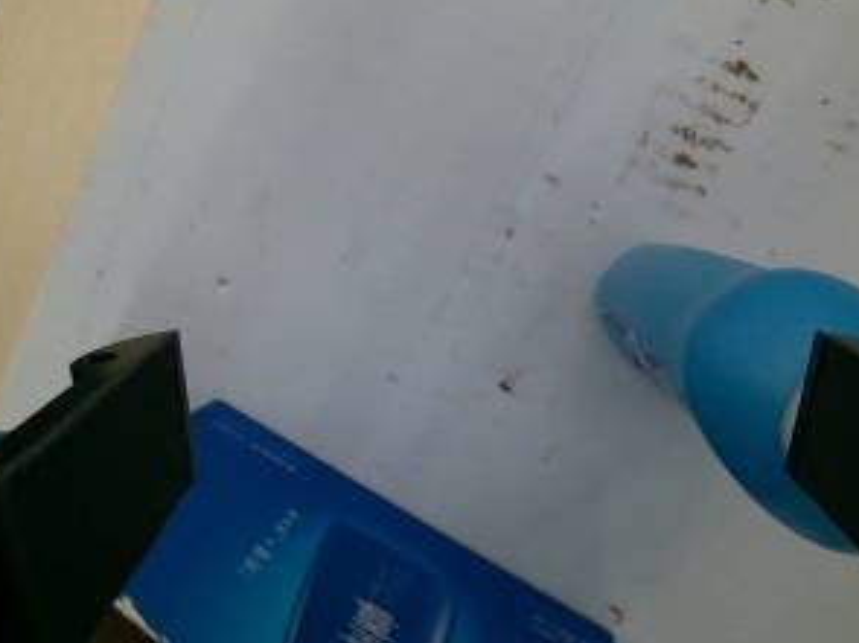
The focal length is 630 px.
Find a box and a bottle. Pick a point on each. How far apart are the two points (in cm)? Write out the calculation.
Box: at (353, 603), depth ~ 24.3 cm
Bottle: at (726, 373), depth ~ 14.5 cm
Gap in the image plane ~ 13.6 cm
Depth gap = 24.3 - 14.5 = 9.8 cm
Total distance = sqrt(gap in the image plane**2 + depth gap**2) = sqrt(13.6**2 + 9.8**2) = 16.8 cm
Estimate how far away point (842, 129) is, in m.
0.280
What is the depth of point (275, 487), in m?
0.290
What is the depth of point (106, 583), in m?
0.075
